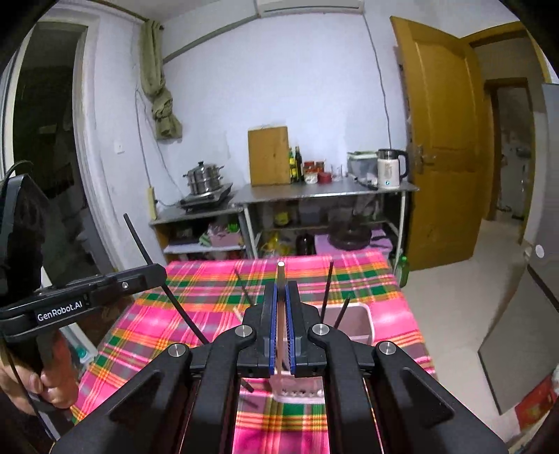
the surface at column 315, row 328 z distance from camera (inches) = 3.1
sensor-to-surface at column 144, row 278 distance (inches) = 5.5
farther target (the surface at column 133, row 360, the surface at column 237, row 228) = surface at column 237, row 228
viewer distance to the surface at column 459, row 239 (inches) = 53.2
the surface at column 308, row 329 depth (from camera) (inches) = 3.2
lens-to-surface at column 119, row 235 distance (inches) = 44.4
